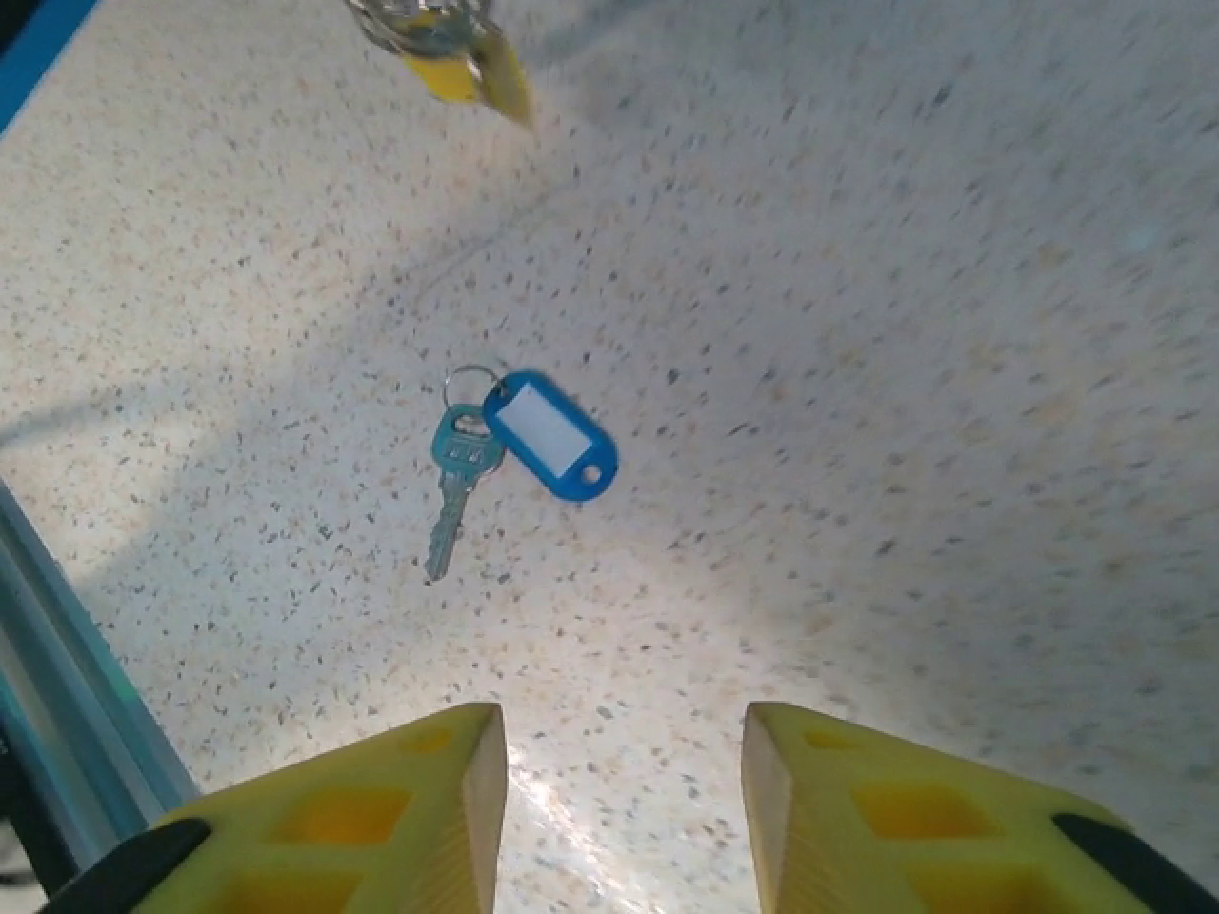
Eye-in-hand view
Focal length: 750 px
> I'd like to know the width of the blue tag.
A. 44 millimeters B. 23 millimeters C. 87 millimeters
B
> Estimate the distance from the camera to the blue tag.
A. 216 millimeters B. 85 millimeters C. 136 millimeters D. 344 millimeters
A
